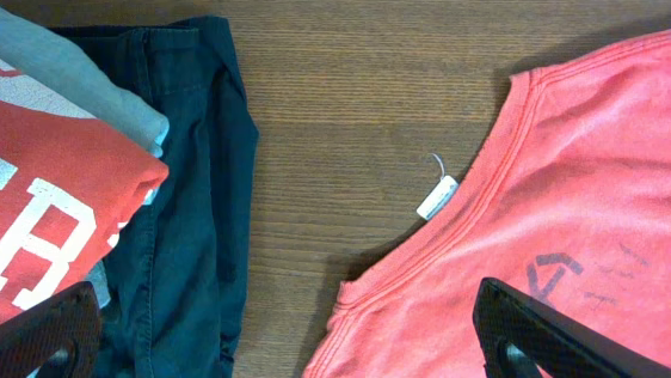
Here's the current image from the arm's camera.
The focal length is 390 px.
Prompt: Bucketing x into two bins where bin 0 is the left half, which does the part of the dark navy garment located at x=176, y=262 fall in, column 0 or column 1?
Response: column 0

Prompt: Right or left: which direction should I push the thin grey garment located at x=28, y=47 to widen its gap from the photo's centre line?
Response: left

